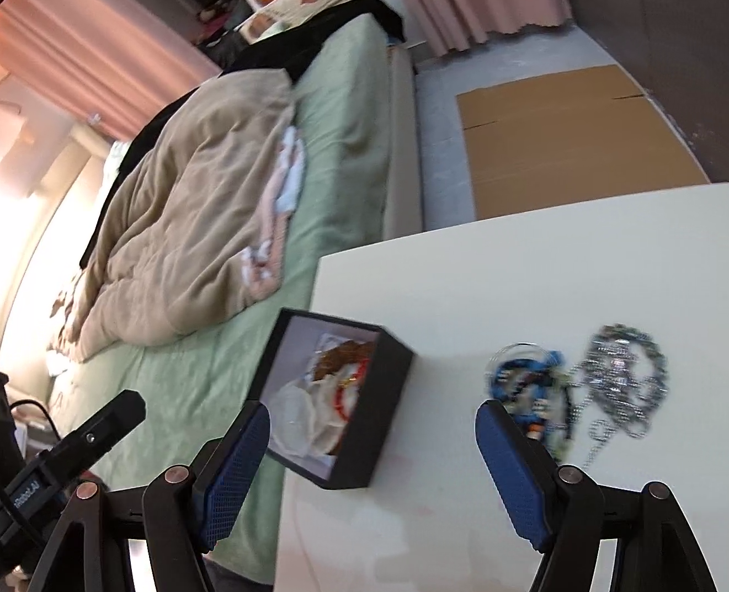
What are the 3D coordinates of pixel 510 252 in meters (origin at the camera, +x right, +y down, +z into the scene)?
(0.117, -0.036, 0.255)

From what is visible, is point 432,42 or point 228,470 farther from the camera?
point 432,42

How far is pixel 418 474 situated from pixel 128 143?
1339 mm

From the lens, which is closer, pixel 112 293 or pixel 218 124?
pixel 218 124

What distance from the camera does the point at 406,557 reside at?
7.42 inches

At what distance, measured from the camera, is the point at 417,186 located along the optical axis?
31.74 inches

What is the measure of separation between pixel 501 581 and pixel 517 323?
0.185 metres

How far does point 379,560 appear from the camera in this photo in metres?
0.195

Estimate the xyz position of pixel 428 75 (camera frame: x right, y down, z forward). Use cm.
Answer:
(27.5, -97.9, 125.9)

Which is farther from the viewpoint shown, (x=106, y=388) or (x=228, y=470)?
(x=106, y=388)

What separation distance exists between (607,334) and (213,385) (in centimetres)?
41.7

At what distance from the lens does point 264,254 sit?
0.417 meters

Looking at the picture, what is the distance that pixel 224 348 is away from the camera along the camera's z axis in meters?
0.403

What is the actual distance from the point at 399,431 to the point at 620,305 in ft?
0.617

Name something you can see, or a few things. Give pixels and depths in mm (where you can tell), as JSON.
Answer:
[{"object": "blue bead bracelet", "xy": [526, 379]}, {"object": "black box", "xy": [389, 405], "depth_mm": 239}, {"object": "white table", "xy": [559, 268], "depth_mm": 227}]

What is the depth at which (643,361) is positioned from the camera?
0.542ft

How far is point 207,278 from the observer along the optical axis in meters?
0.401

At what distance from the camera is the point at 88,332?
72.0 cm
